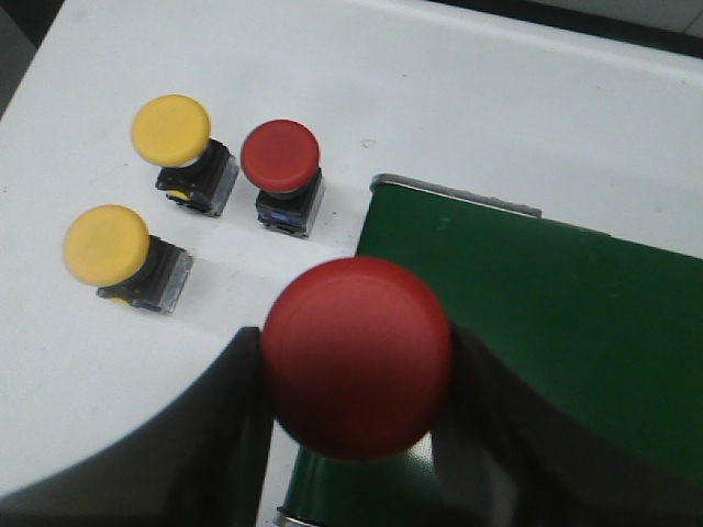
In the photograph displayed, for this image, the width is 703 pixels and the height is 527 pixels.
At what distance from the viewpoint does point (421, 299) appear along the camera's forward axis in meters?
0.111

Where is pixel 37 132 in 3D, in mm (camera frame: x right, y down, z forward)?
(-201, -68, 347)

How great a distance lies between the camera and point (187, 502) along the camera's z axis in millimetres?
66

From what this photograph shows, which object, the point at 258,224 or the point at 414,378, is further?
the point at 258,224

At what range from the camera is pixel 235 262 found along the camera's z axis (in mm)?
322

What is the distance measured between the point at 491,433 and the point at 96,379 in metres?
0.271

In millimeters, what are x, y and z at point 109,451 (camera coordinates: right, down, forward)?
(-33, 29, 73)

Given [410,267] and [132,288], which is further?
[132,288]

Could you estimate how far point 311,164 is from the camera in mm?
262

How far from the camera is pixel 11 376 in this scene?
299 millimetres

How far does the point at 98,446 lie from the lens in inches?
11.34

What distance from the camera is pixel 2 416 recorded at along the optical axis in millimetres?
293

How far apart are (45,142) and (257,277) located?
0.537 ft

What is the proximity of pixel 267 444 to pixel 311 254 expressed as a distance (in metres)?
0.212

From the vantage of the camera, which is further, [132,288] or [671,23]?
[671,23]

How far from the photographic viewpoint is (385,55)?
14.36 inches

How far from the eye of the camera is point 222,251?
1.065 feet

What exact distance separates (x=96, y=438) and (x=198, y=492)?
0.258 meters

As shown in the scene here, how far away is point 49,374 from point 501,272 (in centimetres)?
24.8

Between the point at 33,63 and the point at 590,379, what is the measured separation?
0.384m

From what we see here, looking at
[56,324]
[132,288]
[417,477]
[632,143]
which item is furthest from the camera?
[632,143]

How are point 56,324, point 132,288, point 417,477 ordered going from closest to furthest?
point 417,477, point 132,288, point 56,324

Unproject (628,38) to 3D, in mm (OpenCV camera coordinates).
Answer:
(187, -136, 369)
